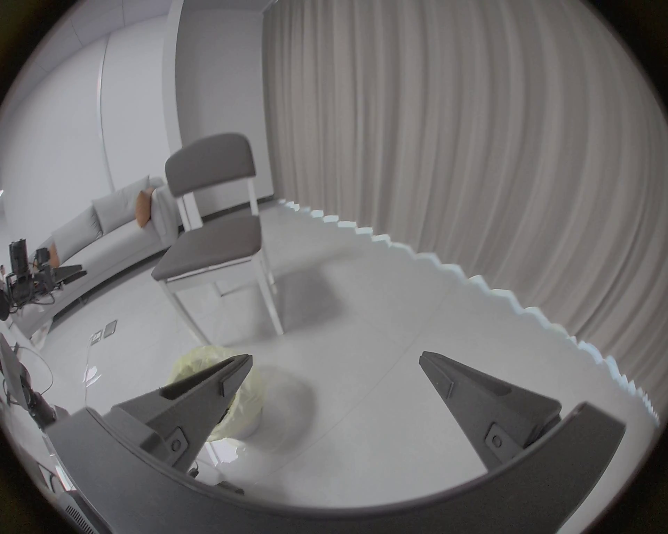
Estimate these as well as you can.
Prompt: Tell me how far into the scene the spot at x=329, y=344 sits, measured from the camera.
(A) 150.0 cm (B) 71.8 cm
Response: (B) 71.8 cm

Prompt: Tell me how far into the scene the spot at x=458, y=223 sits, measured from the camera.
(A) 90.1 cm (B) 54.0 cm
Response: (A) 90.1 cm

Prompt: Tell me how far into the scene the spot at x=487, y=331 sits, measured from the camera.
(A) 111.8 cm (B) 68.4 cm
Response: (B) 68.4 cm

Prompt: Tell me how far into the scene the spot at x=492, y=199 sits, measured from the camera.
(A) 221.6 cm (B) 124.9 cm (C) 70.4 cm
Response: (C) 70.4 cm

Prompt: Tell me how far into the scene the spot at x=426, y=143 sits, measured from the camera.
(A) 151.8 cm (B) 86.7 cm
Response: (B) 86.7 cm

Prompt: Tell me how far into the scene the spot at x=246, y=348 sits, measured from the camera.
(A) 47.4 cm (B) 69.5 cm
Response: (B) 69.5 cm

